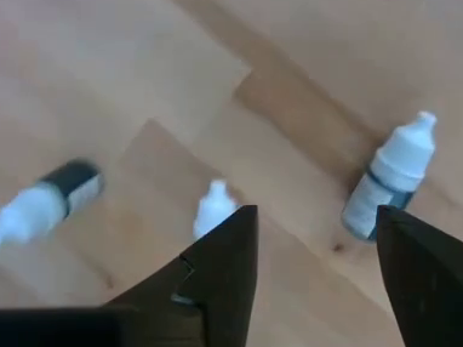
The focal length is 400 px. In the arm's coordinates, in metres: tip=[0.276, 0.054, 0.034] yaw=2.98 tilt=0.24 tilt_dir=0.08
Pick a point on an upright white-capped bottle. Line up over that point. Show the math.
Upright white-capped bottle: pixel (393, 174)
Where the gripper would land: (342, 159)
Gap right in the picture ≈ 0.018 m
Gap up in the picture ≈ 0.003 m
Picture right, in the arm's axes = (cos(yaw), sin(yaw)) = (cos(2.98), sin(2.98)) = (-0.987, 0.161)
Picture up, in the arm's axes = (-sin(yaw), cos(yaw)) = (-0.161, -0.987)
Move = gap right · picture right + gap up · picture up = 0.018 · (-0.987, 0.161) + 0.003 · (-0.161, -0.987) = (-0.018, 0.000) m
Goal = tip + move = (0.276, 0.054) + (-0.018, 0.000) = (0.258, 0.054) m
Distance to move = √((-0.018)² + 0.000²) = 0.018 m
Lined up before moving (within 0.02 m)? 0.018 < 0.02, so yes
